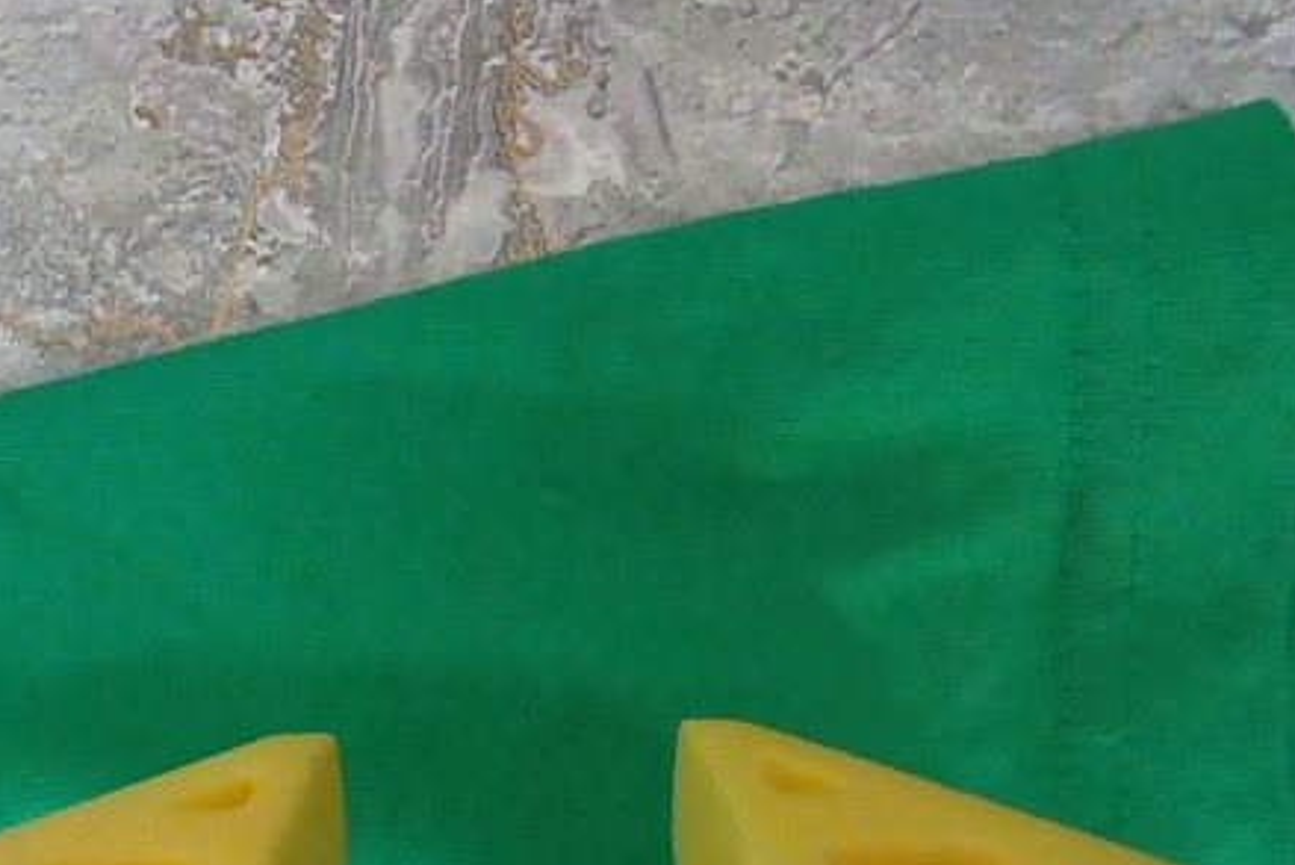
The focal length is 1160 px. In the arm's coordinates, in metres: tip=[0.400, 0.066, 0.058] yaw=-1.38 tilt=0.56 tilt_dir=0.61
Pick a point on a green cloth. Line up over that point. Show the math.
Green cloth: pixel (954, 479)
Spot straight below the gripper: (580, 693)
Gap right in the picture ≈ 0.039 m
Gap up in the picture ≈ 0.022 m
Picture right, in the arm's axes = (cos(yaw), sin(yaw)) = (cos(-1.38), sin(-1.38)) = (0.190, -0.982)
Picture up, in the arm's axes = (-sin(yaw), cos(yaw)) = (0.982, 0.190)
Move = gap right · picture right + gap up · picture up = 0.039 · (0.190, -0.982) + 0.022 · (0.982, 0.190) = (0.029, -0.034) m
Target = tip + move = (0.400, 0.066) + (0.029, -0.034) = (0.429, 0.032) m
Length of the move = √(0.029² + (-0.034)²) = 0.045 m
Lined up to begin with (within 0.02 m)? 0.045 ≥ 0.02, so no
